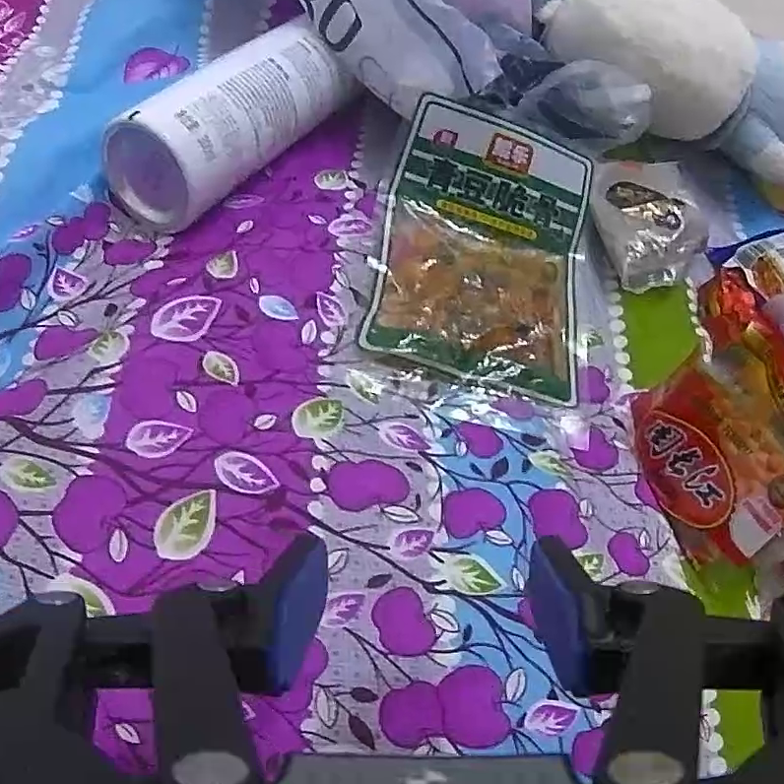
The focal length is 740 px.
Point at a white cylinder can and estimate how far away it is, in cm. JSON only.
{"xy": [225, 127], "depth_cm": 29.8}
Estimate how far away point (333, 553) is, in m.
0.237
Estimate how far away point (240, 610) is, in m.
0.101
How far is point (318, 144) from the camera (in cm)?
37.7
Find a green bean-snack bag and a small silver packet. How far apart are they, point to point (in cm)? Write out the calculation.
Green bean-snack bag: pixel (482, 245), depth ≈ 34.8 cm
Small silver packet: pixel (648, 215), depth ≈ 36.4 cm
Offset in the image plane ≈ 9.1 cm
Depth offset = 36.4 - 34.8 = 1.6 cm
Straight-line distance = √(offset in the image plane² + depth offset²) = √(9.1² + 1.6²) = 9.2 cm
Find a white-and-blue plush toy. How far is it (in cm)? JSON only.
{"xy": [706, 59], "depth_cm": 38.7}
